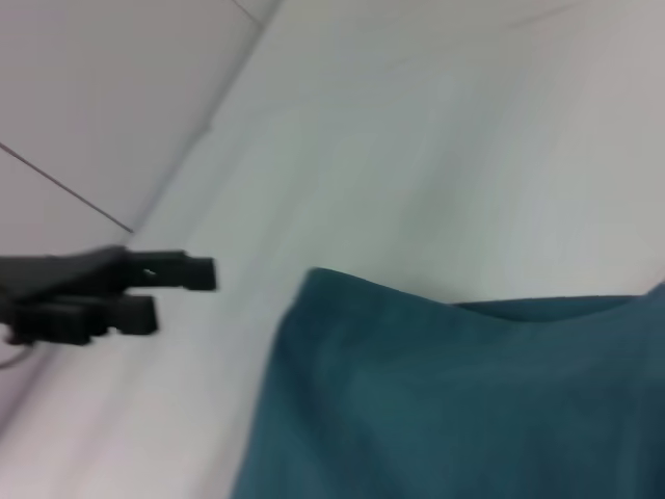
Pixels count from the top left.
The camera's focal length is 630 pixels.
depth to the surface at (446, 153) - 44.8 cm
the surface at (174, 336) z distance from camera - 59.5 cm
relative depth the surface at (291, 298) wrt the surface at (505, 171) - 9.2 cm
distance from camera to the surface at (247, 387) - 45.5 cm
depth of the surface at (21, 227) - 80.8 cm
measured depth of the surface at (400, 164) - 48.4 cm
